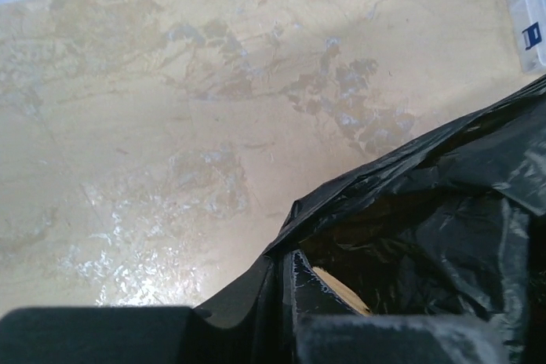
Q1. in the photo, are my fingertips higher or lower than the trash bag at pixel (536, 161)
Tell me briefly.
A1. The fingertips are lower in the photo.

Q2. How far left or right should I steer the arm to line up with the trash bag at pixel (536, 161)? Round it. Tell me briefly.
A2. Roughly 10 centimeters right.

